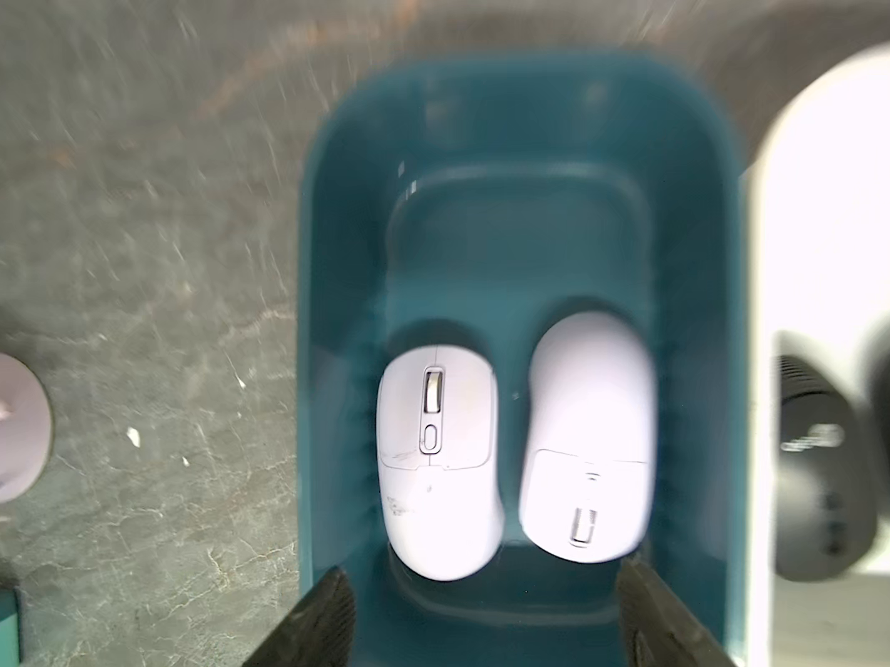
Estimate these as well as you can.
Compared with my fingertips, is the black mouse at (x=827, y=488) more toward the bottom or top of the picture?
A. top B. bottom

A. top

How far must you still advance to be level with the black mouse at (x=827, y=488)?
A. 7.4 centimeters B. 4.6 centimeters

A. 7.4 centimeters

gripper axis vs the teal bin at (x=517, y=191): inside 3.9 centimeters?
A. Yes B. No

B. No

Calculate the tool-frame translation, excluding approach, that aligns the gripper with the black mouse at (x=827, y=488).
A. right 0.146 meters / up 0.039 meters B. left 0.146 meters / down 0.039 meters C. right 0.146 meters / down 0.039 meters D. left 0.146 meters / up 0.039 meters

C. right 0.146 meters / down 0.039 meters

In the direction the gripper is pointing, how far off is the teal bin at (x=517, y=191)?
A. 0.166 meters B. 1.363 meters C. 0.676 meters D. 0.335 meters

A. 0.166 meters

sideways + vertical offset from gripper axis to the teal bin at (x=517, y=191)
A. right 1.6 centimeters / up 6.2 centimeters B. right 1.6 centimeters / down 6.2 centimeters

A. right 1.6 centimeters / up 6.2 centimeters

